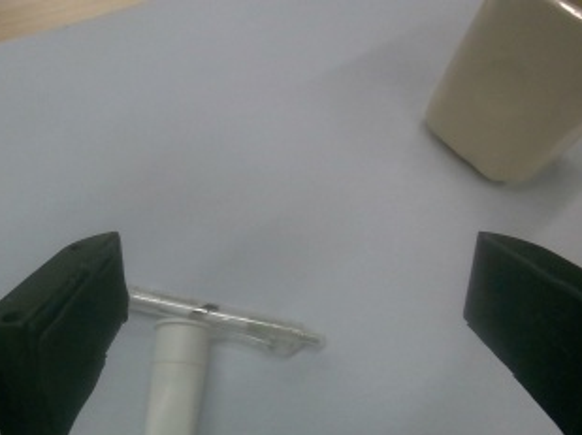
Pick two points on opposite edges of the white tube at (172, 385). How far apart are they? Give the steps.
Actual size ≈ 2.3 cm
Opposite edges: (152, 383), (202, 389)
Size in pixels = √((202 − 152)² + (389 − 383)²) = 50 px
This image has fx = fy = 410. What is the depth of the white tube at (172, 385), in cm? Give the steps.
Depth = focal length × actual size / size in pixels = 410 × 2.3 / 50 = 18.9 cm
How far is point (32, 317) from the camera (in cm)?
6.1
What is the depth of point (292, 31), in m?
0.338
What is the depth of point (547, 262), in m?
0.076
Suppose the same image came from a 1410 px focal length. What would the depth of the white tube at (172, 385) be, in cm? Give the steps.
Depth = focal length × actual size / size in pixels = 1410 × 2.3 / 50 = 64.9 cm
